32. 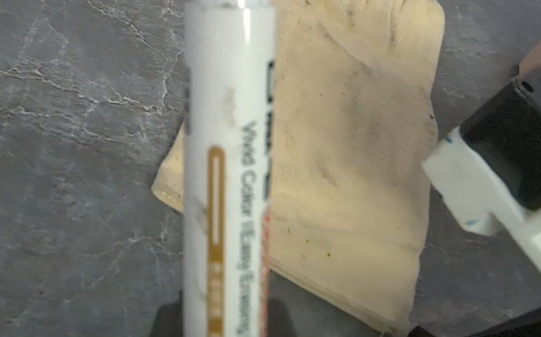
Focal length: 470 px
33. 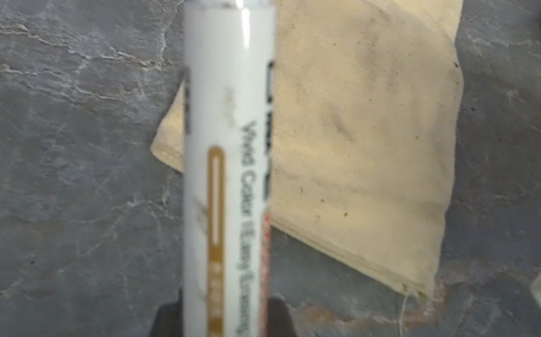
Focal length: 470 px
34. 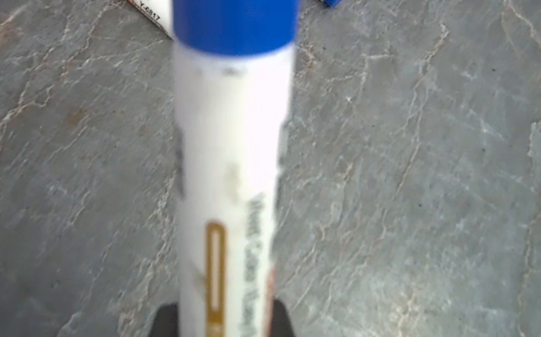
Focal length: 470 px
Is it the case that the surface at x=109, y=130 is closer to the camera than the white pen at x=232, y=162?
no
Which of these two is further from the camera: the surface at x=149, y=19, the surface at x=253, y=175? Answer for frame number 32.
Out of the surface at x=149, y=19 and the surface at x=253, y=175, the one further from the camera is the surface at x=149, y=19.
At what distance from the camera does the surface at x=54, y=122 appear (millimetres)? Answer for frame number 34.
The estimated depth of the surface at x=54, y=122 from the camera is 180 millimetres.
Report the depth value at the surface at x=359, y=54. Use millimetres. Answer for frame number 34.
The depth of the surface at x=359, y=54 is 233 millimetres.
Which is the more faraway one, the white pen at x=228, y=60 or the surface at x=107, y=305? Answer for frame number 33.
Of the white pen at x=228, y=60 and the surface at x=107, y=305, the one with the larger depth is the surface at x=107, y=305.
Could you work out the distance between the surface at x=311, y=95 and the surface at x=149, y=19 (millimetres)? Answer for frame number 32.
Straight-line distance, the surface at x=311, y=95 to the surface at x=149, y=19: 99 millimetres.
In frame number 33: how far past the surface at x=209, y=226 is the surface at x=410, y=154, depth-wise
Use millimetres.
How much farther the surface at x=410, y=154 is than the surface at x=209, y=226 from the camera: 173 millimetres.
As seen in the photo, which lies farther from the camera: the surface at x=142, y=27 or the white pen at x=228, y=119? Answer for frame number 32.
Given the surface at x=142, y=27 and the white pen at x=228, y=119, the farther one from the lens is the surface at x=142, y=27.
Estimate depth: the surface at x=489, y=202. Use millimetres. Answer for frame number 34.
The z-distance from the camera to the surface at x=489, y=202 is 232 millimetres.
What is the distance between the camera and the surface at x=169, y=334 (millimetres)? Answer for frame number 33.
Seen from the camera, the surface at x=169, y=334 lies at a depth of 78 millimetres.
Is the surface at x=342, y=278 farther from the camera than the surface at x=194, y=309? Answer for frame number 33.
yes
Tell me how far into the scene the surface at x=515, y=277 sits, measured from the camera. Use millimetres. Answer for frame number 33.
The z-distance from the camera to the surface at x=515, y=277 is 257 millimetres.
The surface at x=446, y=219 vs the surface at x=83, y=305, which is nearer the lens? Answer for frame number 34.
In the depth comparison of the surface at x=446, y=219 and the surface at x=83, y=305, the closer one is the surface at x=83, y=305.
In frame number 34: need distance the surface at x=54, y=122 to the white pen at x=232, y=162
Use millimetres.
The white pen at x=232, y=162 lies at a distance from the surface at x=54, y=122 of about 154 millimetres.
